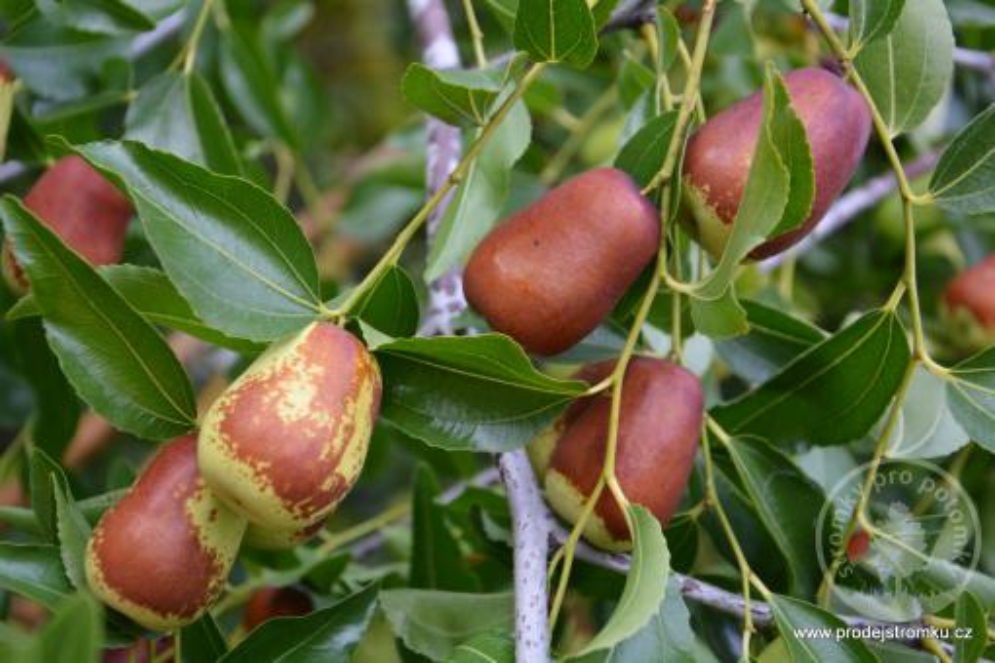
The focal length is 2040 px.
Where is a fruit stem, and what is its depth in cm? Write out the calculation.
Position in the image: (434, 199)
Edge pixels: (338, 320), (543, 63)
Size in pixels = √((543 - 338)² + (320 - 63)²) = 329 px
True size ≈ 6.1 cm
Depth = focal length · true size / size in pixels = 2040 · 6.1 / 329 = 37.8 cm
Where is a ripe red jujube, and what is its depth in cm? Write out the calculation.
Position in the image: (564, 260)
Edge pixels: (490, 322), (640, 195)
Size in pixels = √((640 - 490)² + (322 - 195)²) = 197 px
True size ≈ 3.6 cm
Depth = focal length · true size / size in pixels = 2040 · 3.6 / 197 = 37.3 cm
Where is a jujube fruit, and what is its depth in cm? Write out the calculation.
Position in the image: (293, 429)
Edge pixels: (240, 511), (352, 336)
Size in pixels = √((352 - 240)² + (511 - 336)²) = 208 px
True size ≈ 3.5 cm
Depth = focal length · true size / size in pixels = 2040 · 3.5 / 208 = 34.3 cm
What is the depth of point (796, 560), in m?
0.41
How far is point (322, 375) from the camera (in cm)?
34.6
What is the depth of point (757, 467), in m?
0.41
